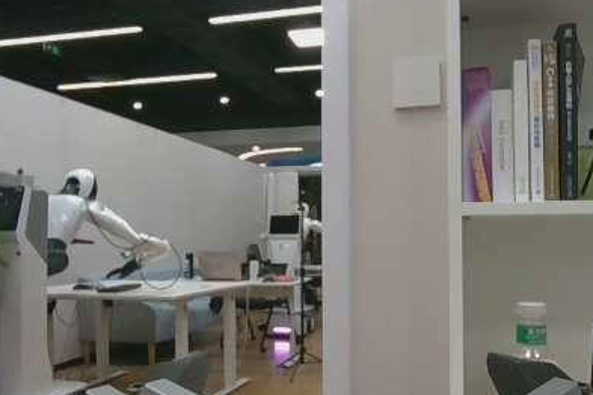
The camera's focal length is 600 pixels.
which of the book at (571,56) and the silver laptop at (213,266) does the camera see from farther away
The silver laptop
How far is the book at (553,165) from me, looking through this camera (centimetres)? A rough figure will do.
Around 85 centimeters
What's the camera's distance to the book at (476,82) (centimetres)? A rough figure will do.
Around 88 centimeters
